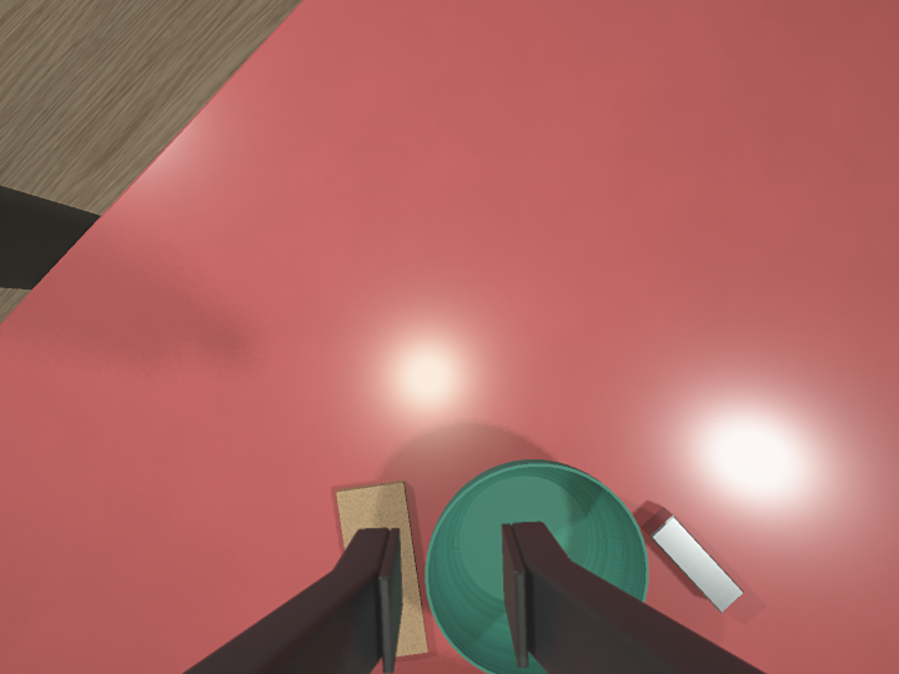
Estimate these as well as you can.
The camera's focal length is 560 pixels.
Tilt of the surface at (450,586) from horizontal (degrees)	62
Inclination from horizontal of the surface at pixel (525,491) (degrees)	0
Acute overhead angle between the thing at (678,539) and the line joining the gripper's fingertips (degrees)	49
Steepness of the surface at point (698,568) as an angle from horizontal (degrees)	0
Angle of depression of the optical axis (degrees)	88
